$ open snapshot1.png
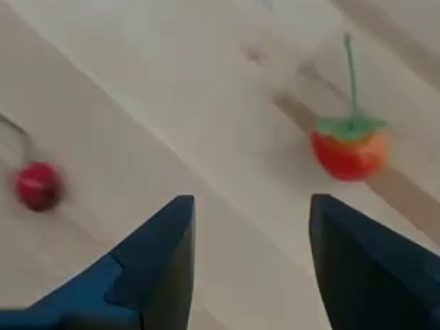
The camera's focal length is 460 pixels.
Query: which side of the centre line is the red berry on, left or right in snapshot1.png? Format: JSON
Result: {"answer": "left"}
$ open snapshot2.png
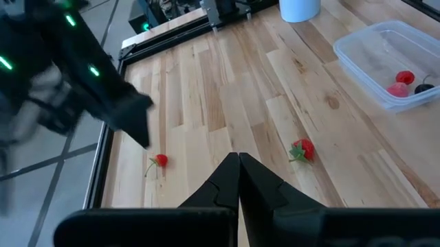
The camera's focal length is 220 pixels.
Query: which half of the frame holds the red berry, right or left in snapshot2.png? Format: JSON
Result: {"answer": "right"}
